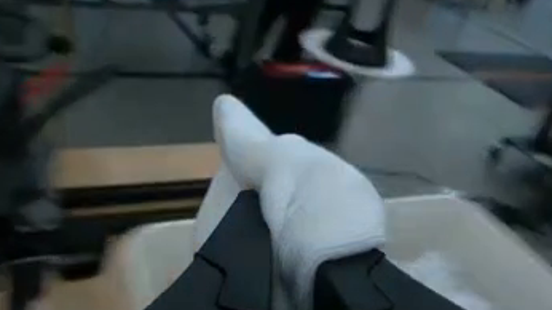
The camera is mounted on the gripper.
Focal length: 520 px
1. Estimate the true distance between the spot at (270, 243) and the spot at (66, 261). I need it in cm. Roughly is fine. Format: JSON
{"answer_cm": 35}
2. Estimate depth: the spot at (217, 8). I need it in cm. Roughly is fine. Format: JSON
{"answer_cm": 266}
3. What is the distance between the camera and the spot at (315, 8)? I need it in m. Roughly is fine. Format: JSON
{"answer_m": 2.55}
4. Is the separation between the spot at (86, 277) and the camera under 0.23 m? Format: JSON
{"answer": false}
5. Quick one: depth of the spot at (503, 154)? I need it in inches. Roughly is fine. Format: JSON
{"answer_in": 113}
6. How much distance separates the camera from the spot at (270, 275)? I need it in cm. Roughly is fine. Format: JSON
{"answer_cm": 7}
